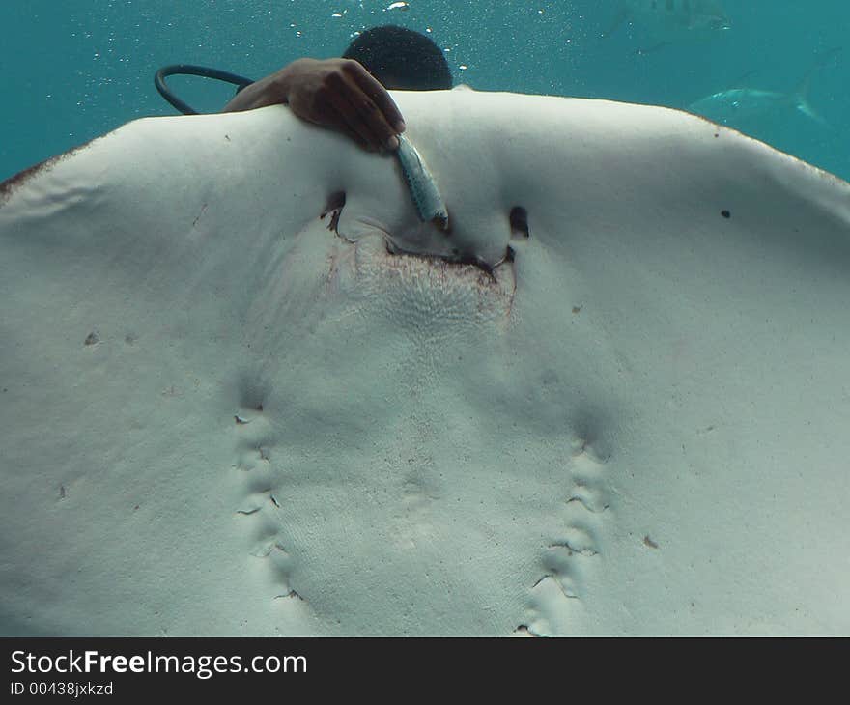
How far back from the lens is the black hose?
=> The black hose sits about 137 centimeters away.
